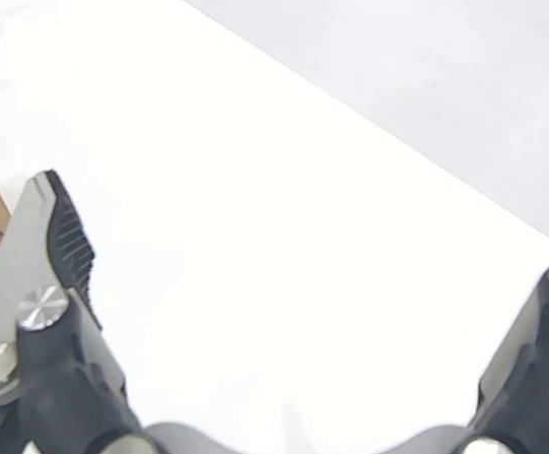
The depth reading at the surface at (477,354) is 31.9 cm.
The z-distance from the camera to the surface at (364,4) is 122.7 cm.
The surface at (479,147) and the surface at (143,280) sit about 84.3 cm from each other.
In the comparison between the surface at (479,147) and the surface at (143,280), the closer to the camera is the surface at (143,280).
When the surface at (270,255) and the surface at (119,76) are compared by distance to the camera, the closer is the surface at (270,255).
